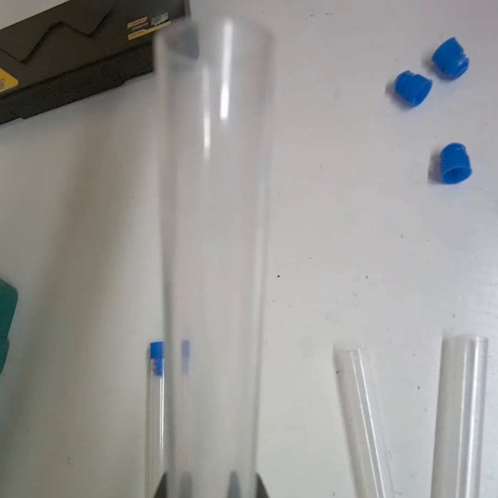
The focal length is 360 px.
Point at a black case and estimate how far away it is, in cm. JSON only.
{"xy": [73, 50], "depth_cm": 31.9}
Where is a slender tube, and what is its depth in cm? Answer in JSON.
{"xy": [464, 350], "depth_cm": 20.4}
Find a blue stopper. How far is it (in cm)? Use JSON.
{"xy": [449, 57], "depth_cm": 24.0}
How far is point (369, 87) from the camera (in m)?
0.261
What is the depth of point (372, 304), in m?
0.224
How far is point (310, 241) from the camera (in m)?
0.244
